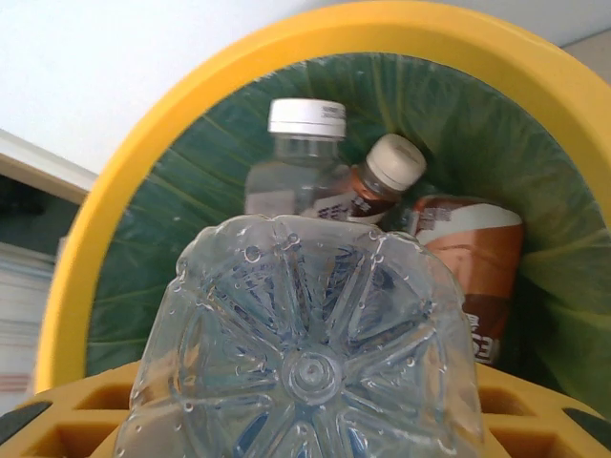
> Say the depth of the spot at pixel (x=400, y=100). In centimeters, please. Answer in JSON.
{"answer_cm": 19.6}
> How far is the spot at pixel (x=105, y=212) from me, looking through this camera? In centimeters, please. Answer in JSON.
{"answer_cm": 22.5}
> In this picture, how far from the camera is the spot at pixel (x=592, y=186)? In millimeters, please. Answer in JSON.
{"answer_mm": 116}
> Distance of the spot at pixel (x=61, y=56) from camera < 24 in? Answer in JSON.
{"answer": true}
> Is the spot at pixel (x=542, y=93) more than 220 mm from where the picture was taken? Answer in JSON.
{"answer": false}
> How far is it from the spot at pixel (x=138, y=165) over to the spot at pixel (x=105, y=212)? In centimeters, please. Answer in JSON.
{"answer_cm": 3.4}
